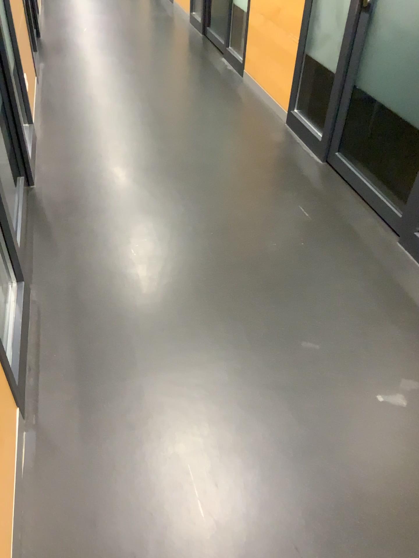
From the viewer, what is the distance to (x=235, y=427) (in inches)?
60.2

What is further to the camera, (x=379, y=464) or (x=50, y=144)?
(x=50, y=144)

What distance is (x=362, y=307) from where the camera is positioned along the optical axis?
200 cm

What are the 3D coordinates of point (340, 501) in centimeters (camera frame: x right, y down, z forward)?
(38, 67, 136)

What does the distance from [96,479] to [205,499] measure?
0.33m

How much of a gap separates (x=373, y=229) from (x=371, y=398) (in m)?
1.11

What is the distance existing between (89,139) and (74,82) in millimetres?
1257

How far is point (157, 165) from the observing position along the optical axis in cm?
290

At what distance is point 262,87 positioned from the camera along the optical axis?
12.8ft

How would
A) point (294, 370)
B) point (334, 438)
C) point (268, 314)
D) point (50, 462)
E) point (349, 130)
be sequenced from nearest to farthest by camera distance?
point (50, 462), point (334, 438), point (294, 370), point (268, 314), point (349, 130)

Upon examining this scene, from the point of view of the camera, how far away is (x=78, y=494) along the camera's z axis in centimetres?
133

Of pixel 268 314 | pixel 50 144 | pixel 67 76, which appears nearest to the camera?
pixel 268 314

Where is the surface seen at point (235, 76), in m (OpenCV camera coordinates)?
(0.25, -1.84, 4.34)

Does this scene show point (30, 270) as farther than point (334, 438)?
Yes

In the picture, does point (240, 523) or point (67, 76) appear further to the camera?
point (67, 76)

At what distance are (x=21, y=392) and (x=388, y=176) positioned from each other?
7.95 feet

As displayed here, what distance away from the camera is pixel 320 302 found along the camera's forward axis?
2.01 meters

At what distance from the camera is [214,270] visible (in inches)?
84.6

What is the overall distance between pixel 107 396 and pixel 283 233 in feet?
4.13

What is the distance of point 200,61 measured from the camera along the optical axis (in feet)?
15.4

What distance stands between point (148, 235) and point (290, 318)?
84 cm

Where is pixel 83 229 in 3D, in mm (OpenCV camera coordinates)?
(-634, -223, 2348)

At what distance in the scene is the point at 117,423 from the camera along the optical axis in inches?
59.9
